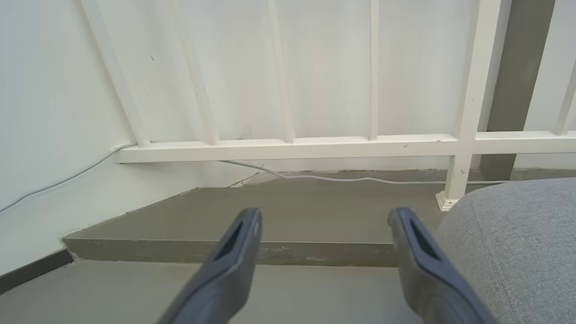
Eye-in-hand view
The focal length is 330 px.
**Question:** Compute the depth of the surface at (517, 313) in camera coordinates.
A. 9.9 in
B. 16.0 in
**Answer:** A

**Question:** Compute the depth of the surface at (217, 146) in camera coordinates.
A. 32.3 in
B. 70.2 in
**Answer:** A

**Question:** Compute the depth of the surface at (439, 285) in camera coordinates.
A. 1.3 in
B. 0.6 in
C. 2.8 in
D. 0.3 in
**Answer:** C

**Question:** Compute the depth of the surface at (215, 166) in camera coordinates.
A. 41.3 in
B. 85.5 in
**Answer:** A

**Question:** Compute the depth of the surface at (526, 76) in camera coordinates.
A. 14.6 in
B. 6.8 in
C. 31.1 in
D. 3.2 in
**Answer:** C

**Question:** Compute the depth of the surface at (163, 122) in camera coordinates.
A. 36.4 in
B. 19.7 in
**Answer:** A

